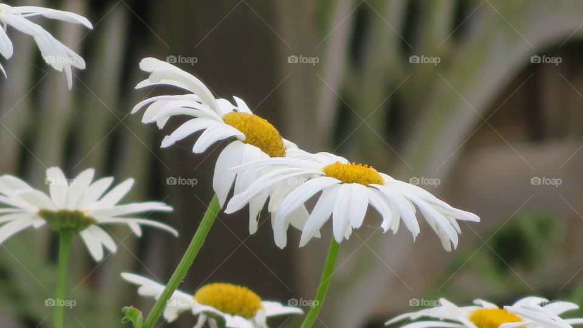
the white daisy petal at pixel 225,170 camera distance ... 322mm
